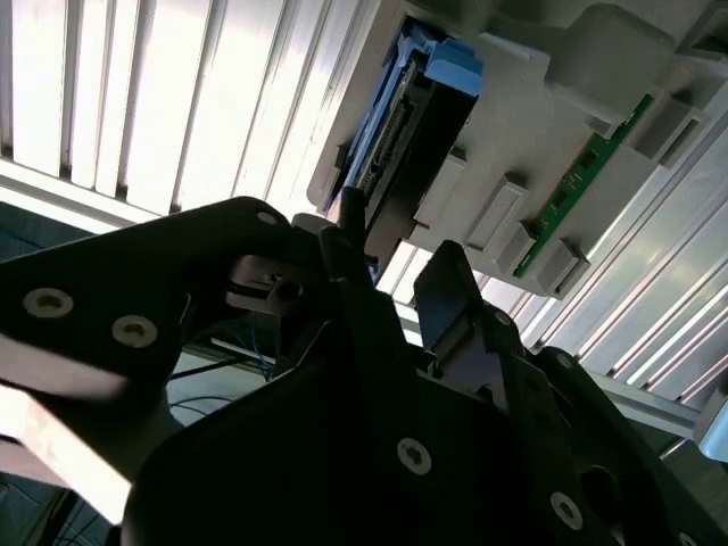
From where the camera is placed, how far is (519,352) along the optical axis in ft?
0.359

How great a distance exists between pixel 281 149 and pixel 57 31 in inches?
5.89

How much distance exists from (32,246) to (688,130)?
1609 mm

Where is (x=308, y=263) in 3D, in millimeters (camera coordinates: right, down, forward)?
(-13, -2, 110)

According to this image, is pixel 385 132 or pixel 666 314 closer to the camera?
pixel 385 132

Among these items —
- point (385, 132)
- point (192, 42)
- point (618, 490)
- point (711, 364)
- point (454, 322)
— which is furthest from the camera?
point (711, 364)

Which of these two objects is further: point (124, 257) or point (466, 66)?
point (466, 66)

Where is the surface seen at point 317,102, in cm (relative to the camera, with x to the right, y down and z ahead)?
(-2.9, -10.8, 28.9)

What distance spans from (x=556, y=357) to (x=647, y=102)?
8.16 inches

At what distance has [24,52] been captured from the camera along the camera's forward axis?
0.913 feet

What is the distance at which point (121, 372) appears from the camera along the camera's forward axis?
0.064 meters

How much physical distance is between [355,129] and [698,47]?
0.200 m

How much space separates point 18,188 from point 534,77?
0.366 metres

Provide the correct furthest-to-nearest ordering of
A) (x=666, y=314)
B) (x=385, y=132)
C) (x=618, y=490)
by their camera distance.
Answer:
1. (x=666, y=314)
2. (x=385, y=132)
3. (x=618, y=490)

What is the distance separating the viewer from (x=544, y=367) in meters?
0.118

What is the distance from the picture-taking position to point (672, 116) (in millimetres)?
265

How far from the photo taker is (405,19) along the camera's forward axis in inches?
8.76

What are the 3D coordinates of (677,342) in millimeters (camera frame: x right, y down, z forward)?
(270, 62, 382)

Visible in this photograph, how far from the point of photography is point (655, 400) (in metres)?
0.418

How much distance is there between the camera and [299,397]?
7.7 cm

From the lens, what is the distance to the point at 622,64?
5.48 inches

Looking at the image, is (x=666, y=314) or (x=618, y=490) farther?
(x=666, y=314)
